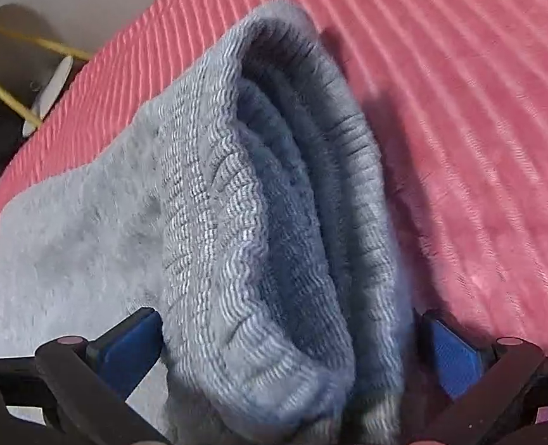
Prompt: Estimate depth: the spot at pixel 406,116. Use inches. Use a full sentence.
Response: The spot at pixel 406,116 appears at a camera distance of 7.3 in.

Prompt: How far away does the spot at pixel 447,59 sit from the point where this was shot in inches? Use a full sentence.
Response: The camera is separated from the spot at pixel 447,59 by 7.2 in.

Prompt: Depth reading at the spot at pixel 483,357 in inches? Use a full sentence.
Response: In camera coordinates, the spot at pixel 483,357 has a depth of 3.6 in.

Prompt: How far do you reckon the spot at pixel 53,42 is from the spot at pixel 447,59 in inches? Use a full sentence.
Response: Taking depth into account, the spot at pixel 53,42 and the spot at pixel 447,59 are 82.0 in apart.

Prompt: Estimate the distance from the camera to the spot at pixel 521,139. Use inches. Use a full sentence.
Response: Seen from the camera, the spot at pixel 521,139 lies at a depth of 5.7 in.

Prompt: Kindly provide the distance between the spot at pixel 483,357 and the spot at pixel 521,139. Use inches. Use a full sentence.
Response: In the real scene, the spot at pixel 483,357 and the spot at pixel 521,139 are separated by 3.5 in, point to point.

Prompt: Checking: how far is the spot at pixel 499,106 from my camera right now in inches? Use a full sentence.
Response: Looking through the camera, the spot at pixel 499,106 is about 6.2 in away.

